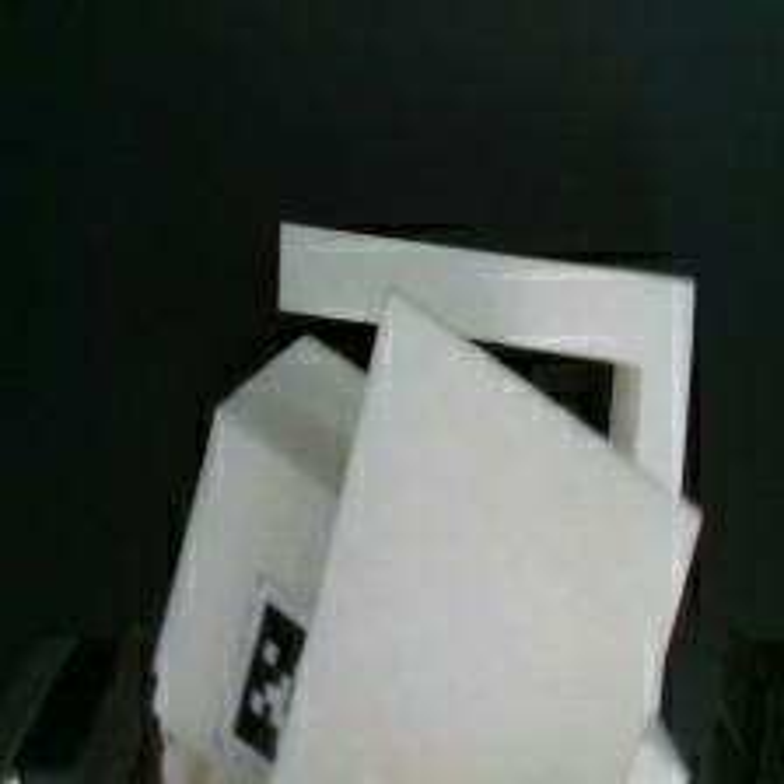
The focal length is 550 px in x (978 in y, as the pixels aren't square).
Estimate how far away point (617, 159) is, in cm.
25.2
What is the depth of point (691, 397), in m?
0.256
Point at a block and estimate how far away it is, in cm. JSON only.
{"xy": [495, 607], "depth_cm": 9.5}
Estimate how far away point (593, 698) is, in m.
0.095
